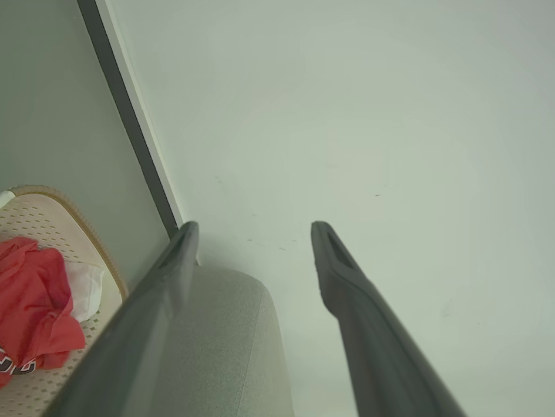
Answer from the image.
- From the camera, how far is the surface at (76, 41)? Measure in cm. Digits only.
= 53.1
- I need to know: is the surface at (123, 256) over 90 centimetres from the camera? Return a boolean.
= False
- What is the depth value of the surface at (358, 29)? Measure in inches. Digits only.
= 20.6
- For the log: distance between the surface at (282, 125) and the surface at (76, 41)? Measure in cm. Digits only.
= 45.0
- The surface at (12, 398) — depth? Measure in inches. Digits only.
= 13.6
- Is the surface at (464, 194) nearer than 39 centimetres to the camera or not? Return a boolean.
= False
